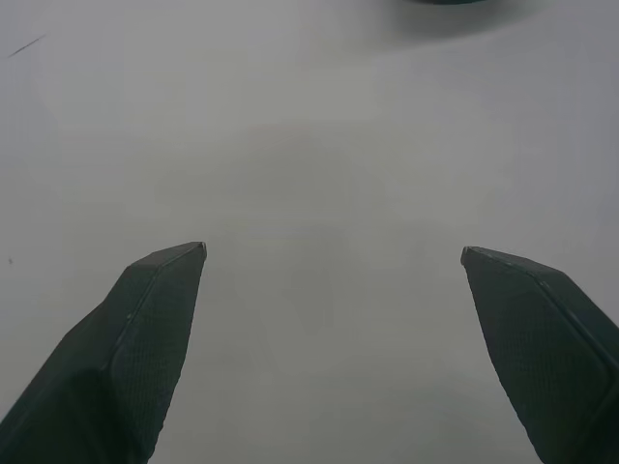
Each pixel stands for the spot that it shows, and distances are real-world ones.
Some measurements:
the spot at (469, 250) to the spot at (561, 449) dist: 4.9 centimetres.
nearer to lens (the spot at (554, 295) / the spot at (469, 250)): The spot at (554, 295).
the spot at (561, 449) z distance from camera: 6.3 centimetres.
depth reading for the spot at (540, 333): 6.8 centimetres.
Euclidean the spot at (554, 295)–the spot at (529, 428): 2.5 centimetres.
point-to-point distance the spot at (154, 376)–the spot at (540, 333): 7.0 centimetres.
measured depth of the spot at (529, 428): 6.9 centimetres.
